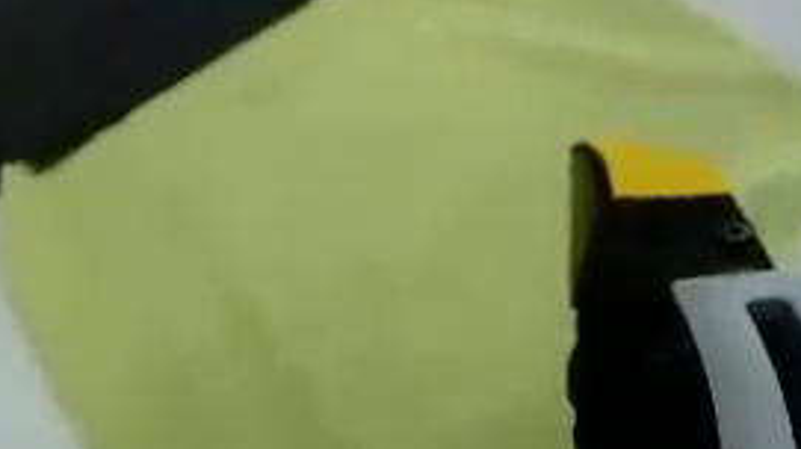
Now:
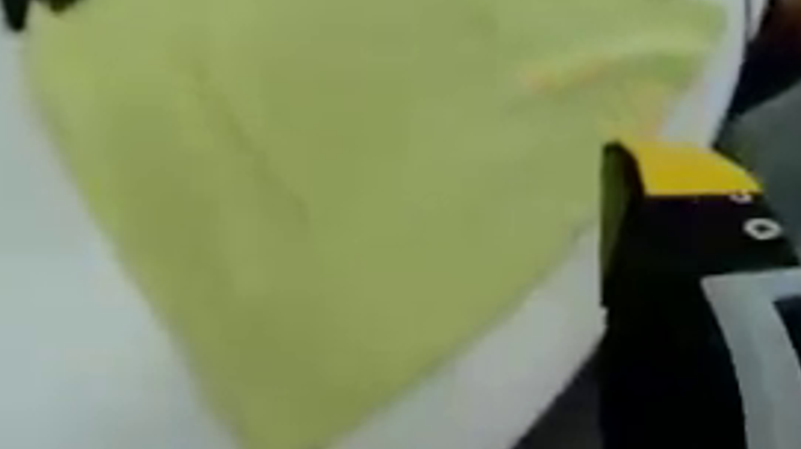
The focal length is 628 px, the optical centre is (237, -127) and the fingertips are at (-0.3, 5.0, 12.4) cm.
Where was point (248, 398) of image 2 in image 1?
out of view
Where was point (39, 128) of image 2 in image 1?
[11, 321]
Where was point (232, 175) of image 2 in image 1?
[247, 375]
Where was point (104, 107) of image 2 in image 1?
[94, 308]
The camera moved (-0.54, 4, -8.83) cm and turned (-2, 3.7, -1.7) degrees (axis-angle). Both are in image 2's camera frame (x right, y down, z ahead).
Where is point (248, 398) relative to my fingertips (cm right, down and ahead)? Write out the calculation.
Same point in image 1: out of view, so can't triangulate
Depth by eye ≈ 16.6 cm
Right of the camera ≈ 0.4 cm
Down from the camera ≈ 18.8 cm
Offset = (right, down, depth) - fingertips = (0.4, 18.8, 16.6) - (-0.3, 5.0, 12.4) = (0.7, 13.8, 4.2) cm
Would the fingertips close on that exact spot? no
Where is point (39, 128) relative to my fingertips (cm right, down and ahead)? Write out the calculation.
Same point in image 1: (11, 321)
Lens distortion: too large to triangulate
Depth by eye ≈ 26.0 cm
Right of the camera ≈ -9.0 cm
Down from the camera ≈ 11.6 cm
Offset = (right, down, depth) - fingertips = (-9.0, 11.6, 26.0) - (-0.3, 5.0, 12.4) = (-8.7, 6.6, 13.6) cm
Would the fingertips close on that exact spot? no
